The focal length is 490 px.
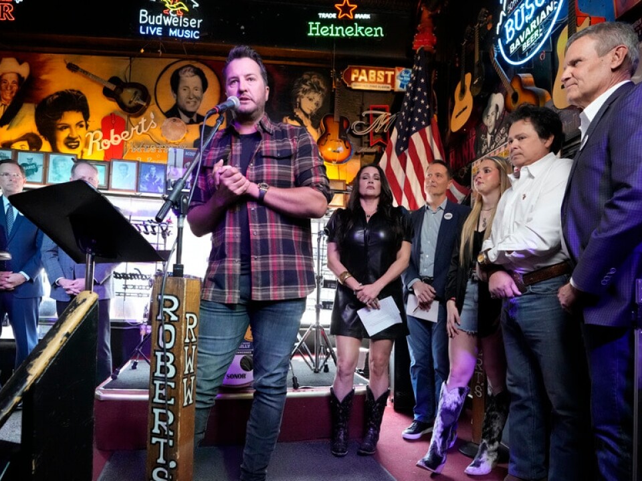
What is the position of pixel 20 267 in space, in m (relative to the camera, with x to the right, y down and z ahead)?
(-2.47, 0.22, 3.95)

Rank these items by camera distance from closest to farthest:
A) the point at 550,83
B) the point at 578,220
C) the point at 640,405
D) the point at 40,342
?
1. the point at 40,342
2. the point at 640,405
3. the point at 578,220
4. the point at 550,83

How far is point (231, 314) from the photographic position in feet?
6.37

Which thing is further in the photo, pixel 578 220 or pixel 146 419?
pixel 146 419

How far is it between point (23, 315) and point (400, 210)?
306cm

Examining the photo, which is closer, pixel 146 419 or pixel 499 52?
pixel 146 419

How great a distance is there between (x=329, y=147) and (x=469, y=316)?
497 cm

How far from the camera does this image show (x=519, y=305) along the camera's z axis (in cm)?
205

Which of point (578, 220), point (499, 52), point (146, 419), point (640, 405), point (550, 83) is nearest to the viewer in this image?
point (640, 405)

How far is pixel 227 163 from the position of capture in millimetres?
2079

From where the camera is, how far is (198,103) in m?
7.32

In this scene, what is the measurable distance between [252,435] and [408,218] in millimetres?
1793

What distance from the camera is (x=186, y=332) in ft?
5.43

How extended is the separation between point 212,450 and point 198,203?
1.59 m

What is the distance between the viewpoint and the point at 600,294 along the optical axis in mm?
1628

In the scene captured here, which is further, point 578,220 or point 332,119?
point 332,119

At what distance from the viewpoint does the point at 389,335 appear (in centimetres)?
293

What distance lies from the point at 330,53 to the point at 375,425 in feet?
18.8

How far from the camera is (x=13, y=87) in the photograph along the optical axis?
22.9ft

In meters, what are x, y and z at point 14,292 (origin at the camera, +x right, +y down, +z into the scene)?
(-2.45, 0.41, 3.84)

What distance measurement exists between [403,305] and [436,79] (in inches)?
174

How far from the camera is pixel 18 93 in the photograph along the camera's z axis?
22.9 ft

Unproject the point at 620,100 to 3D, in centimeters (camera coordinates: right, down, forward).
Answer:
(102, -48, 168)
